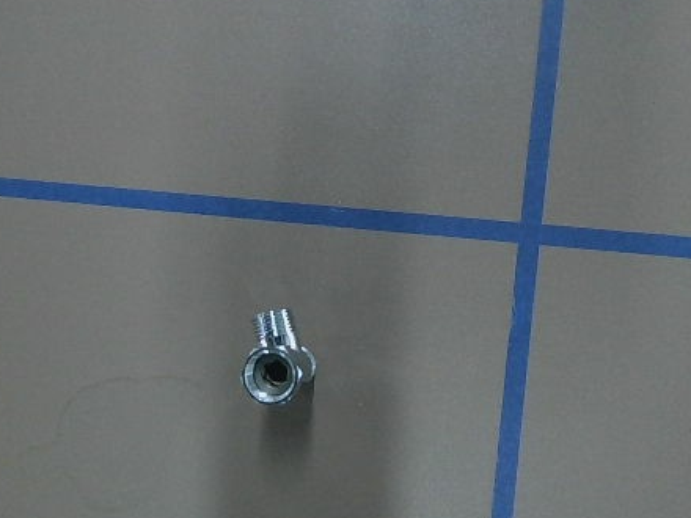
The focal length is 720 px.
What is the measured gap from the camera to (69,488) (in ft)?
1.23

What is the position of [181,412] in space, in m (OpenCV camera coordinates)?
(-0.084, 0.078, 0.368)

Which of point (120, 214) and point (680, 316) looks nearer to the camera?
point (680, 316)

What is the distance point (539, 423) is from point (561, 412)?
0.038ft

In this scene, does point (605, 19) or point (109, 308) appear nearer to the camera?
point (605, 19)

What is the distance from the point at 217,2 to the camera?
36.8cm

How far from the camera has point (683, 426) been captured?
33.9 centimetres

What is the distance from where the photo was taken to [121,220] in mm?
373

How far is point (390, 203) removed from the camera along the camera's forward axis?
0.36 meters

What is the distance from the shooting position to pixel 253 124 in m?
0.36

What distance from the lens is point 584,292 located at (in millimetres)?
345

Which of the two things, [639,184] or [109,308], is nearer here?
[639,184]

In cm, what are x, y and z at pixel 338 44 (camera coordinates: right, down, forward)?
(-0.4, -10.7, 36.0)

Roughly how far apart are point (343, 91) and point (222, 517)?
0.22m

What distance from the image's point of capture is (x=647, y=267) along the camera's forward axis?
34.1 cm

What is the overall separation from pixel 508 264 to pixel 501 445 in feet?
0.28

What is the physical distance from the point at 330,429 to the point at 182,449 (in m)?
0.08

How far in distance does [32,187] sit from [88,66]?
2.78 inches

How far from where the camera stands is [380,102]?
1.172 feet

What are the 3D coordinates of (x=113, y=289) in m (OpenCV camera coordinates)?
(-0.120, 0.016, 0.373)

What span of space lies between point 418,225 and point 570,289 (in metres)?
0.08
